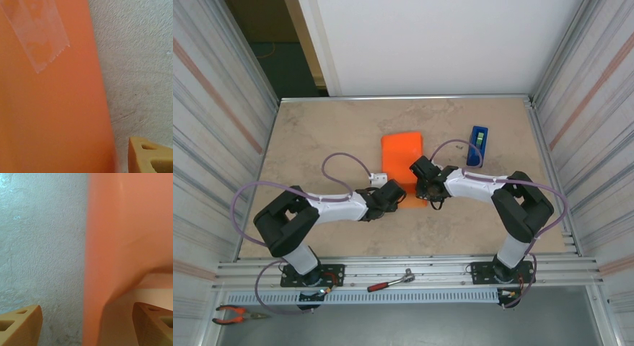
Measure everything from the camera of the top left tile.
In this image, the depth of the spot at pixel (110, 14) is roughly 10 cm.
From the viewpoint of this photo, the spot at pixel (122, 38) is 10 cm away.
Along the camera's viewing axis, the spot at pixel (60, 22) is 8 cm out.
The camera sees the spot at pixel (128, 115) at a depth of 10 cm.
